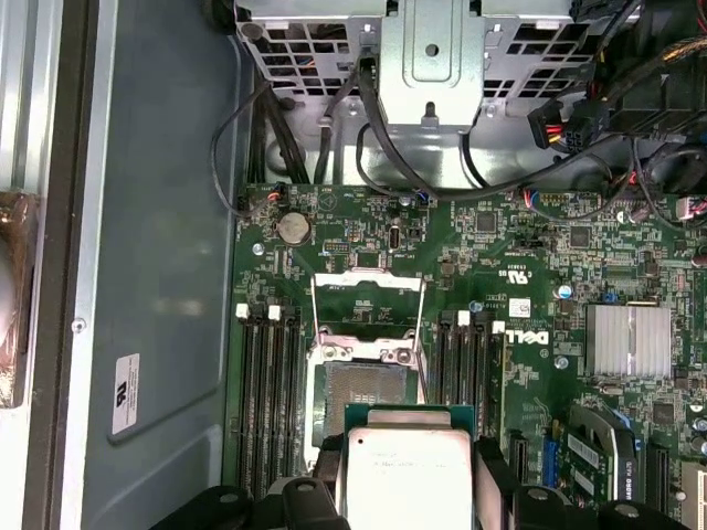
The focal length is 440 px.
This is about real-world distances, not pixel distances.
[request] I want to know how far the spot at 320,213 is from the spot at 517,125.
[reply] Measured point to point, the spot at 320,213 and the spot at 517,125 are 0.145 meters apart.
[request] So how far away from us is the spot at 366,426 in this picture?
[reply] Measured from the camera, the spot at 366,426 is 0.148 meters away.
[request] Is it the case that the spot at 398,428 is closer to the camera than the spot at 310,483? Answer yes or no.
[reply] no
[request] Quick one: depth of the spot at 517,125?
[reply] The range from the camera to the spot at 517,125 is 0.293 meters.
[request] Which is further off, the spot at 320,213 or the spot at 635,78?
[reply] Ranking the spot at 320,213 and the spot at 635,78 by depth, the farther comes out as the spot at 320,213.
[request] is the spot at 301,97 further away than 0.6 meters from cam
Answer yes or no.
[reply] no
